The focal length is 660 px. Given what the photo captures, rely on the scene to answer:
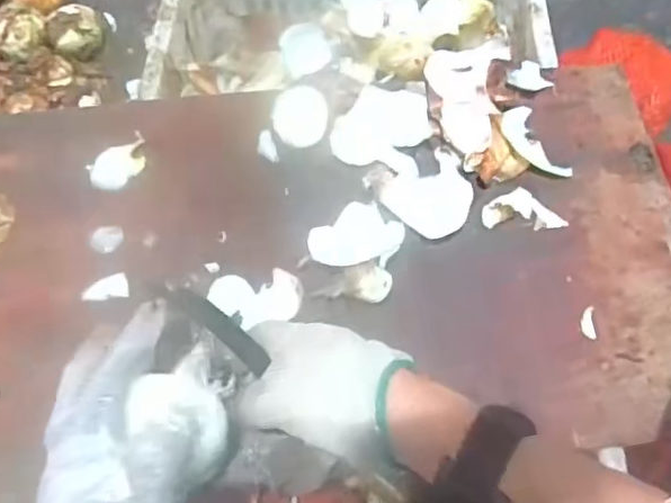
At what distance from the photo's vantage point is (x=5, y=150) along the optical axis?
509 mm

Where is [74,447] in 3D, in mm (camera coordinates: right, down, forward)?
(-128, 96, 333)

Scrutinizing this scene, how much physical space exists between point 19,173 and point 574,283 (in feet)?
1.369

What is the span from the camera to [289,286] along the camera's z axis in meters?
0.457

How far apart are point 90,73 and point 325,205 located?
600mm

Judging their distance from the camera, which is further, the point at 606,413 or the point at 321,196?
the point at 321,196

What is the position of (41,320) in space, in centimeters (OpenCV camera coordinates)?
(-20.5, 4.7, 46.9)

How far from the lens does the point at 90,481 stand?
31.8cm

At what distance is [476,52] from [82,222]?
33.8 cm

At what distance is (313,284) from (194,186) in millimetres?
125

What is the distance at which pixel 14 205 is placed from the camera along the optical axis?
49.4 centimetres

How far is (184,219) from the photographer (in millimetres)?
488

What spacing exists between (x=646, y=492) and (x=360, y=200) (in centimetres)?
26.9

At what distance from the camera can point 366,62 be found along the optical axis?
0.606 m

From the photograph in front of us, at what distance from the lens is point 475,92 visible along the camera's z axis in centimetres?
48.9

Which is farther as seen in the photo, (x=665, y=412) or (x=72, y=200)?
(x=72, y=200)

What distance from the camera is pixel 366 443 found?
32.5 cm

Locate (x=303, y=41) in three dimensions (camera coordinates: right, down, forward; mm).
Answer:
(-30, -201, 615)

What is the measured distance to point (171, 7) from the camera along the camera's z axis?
1.941 ft

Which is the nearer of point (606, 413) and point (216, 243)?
point (606, 413)

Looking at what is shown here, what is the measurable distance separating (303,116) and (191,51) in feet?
0.729
